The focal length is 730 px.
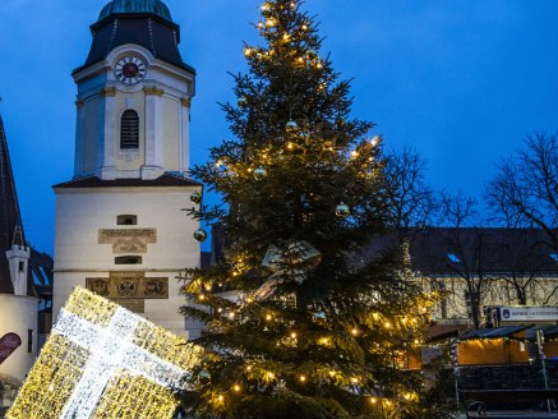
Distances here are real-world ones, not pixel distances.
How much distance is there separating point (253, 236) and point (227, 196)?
2.90ft

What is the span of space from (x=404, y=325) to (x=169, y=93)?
30.2 metres

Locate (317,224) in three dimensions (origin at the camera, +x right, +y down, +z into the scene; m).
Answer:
(0.65, 0.25, 12.55)

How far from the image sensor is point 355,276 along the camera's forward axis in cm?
1239

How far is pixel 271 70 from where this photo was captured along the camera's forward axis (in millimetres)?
13361

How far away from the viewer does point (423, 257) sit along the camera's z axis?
5178 centimetres

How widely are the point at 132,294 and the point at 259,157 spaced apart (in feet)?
80.9

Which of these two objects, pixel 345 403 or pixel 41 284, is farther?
pixel 41 284

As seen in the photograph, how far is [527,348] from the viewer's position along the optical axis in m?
34.9

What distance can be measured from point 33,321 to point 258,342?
116ft

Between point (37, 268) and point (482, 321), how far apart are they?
4095 centimetres

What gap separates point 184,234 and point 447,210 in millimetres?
14619

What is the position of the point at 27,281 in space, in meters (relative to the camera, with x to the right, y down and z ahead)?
(-15.38, 4.42, 43.36)

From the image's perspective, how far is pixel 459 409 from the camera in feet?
38.9

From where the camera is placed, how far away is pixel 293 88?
13.0m

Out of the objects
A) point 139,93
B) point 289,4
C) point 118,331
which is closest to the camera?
point 289,4

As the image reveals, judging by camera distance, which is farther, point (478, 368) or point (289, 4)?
point (478, 368)

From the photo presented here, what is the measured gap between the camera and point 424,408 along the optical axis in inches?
458

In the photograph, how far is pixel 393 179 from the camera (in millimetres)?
14166

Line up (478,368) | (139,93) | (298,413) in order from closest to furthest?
(298,413)
(478,368)
(139,93)

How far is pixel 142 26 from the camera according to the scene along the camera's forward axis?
41.1 m

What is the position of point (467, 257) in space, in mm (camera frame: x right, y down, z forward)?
(13636, 3457, 53990)

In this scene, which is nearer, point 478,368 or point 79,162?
point 478,368
